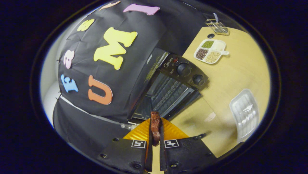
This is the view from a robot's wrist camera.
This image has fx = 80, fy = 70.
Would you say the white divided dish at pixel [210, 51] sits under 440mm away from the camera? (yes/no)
Yes.
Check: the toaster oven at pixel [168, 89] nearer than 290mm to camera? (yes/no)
No.
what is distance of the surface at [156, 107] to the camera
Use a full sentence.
The camera sees the surface at [156, 107] at a depth of 407mm.
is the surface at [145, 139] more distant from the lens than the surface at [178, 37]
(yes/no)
No.
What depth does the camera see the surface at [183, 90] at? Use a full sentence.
The camera is separated from the surface at [183, 90] by 300mm.
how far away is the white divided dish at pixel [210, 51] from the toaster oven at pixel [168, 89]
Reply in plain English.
Straight-line distance, the toaster oven at pixel [168, 89] to the white divided dish at pixel [210, 51]: 313mm.
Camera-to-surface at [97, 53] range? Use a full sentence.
Seen from the camera, the surface at [97, 53] lies at a depth of 445mm.
